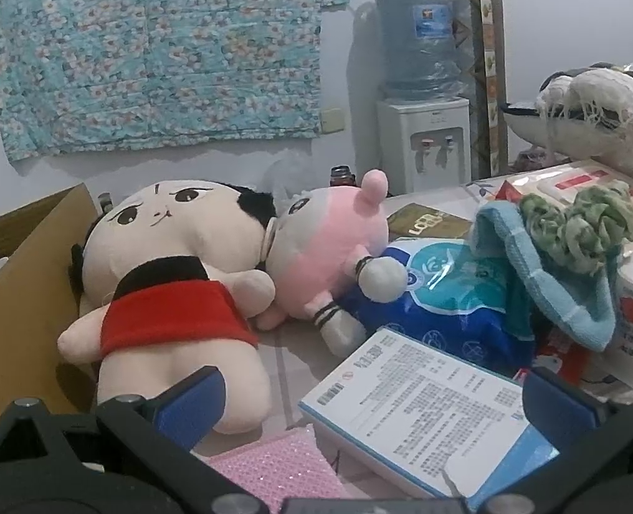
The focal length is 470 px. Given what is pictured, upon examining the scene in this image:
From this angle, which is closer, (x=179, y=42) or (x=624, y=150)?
(x=624, y=150)

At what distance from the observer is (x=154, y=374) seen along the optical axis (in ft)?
0.79

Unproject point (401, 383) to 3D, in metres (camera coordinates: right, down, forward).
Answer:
(0.043, 0.066, 0.234)

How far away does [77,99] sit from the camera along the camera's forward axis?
1.43 meters

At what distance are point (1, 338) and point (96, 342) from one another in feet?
0.20

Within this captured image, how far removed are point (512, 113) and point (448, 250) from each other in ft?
1.29

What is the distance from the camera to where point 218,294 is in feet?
0.88

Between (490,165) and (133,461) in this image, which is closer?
(133,461)

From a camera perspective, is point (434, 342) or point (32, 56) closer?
point (434, 342)

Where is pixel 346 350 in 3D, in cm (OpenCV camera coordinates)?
(1.8, 5.6, 27.6)

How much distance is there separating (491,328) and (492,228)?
0.206ft

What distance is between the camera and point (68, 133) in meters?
1.47

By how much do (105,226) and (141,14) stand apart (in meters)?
1.40

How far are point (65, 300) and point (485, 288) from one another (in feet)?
0.93

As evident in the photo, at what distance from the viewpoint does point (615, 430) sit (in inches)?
2.71

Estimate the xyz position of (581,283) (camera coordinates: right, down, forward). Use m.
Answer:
(0.154, 0.016, 0.240)

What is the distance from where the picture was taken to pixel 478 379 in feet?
0.72

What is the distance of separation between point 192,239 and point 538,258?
0.697 ft

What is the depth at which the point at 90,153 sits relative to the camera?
1.54 m

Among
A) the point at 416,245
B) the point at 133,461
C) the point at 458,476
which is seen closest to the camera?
the point at 133,461

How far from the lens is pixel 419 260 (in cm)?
30.2

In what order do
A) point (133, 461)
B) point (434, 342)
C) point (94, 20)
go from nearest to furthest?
1. point (133, 461)
2. point (434, 342)
3. point (94, 20)

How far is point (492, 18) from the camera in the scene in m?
1.29
